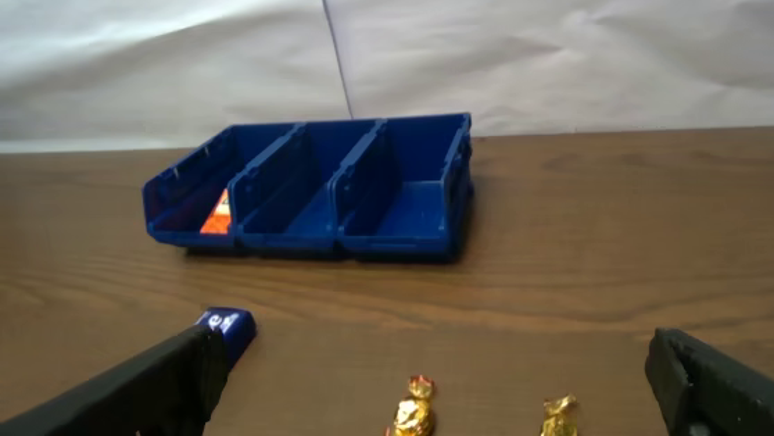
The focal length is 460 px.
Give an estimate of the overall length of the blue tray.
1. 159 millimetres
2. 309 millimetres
2
